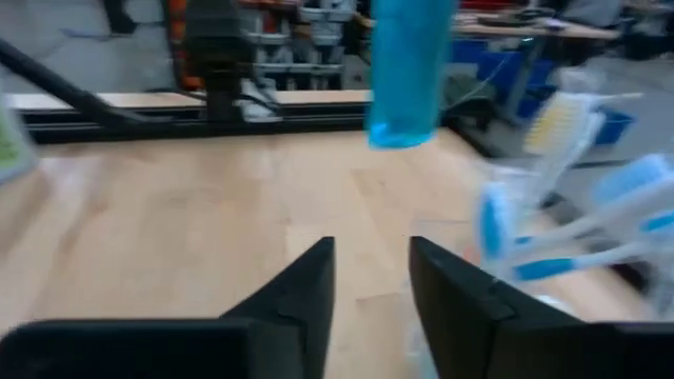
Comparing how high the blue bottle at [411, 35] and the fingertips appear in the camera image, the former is higher.
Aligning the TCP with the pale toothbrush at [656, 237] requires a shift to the right.
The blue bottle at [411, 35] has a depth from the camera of 11.6 cm.
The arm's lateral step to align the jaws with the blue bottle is 1.4 cm right.
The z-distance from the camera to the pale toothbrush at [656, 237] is 14.2 cm.
